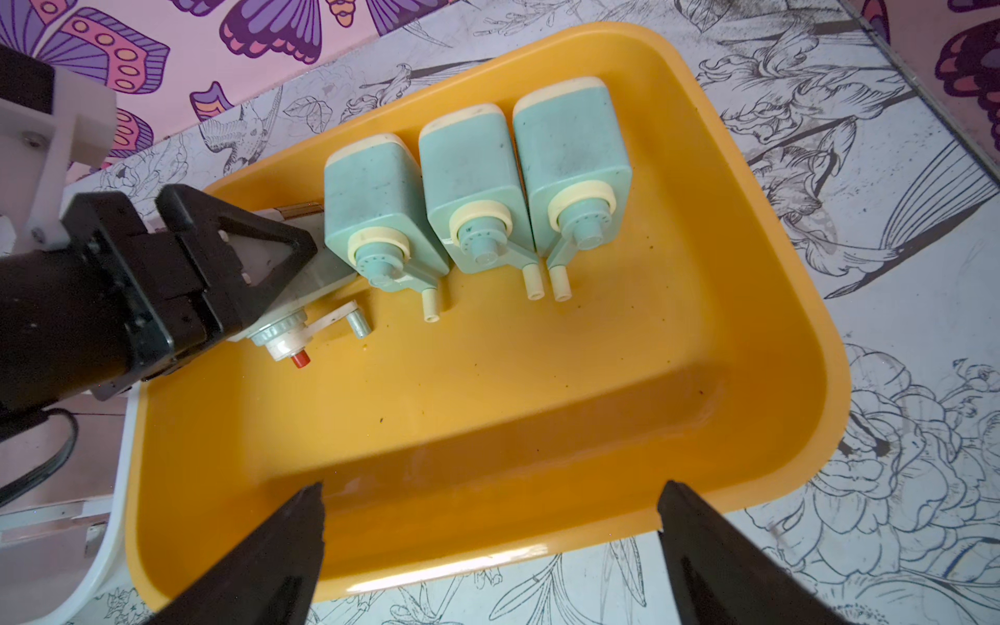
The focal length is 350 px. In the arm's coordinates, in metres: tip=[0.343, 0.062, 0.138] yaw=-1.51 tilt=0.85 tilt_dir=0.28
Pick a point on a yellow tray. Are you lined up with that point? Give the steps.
Yellow tray: at (540, 422)
Spot straight below the gripper: (543, 475)
Error right in the picture: about 0.000 m
Error up in the picture: about 0.027 m
Picture right, in the arm's axes = (cos(yaw), sin(yaw)) = (cos(-1.51), sin(-1.51)) = (0.061, -0.998)
Picture up, in the arm's axes = (-sin(yaw), cos(yaw)) = (0.998, 0.061)
Move = error right * picture right + error up * picture up = 0.000 * (0.061, -0.998) + 0.027 * (0.998, 0.061) = (0.027, 0.002) m
New position = tip + move = (0.343, 0.062) + (0.027, 0.002) = (0.370, 0.064) m
Distance to move = sqrt(0.027^2 + 0.002^2) = 0.027 m
Lined up (within 0.02 m)? 0.027 >= 0.02, so no
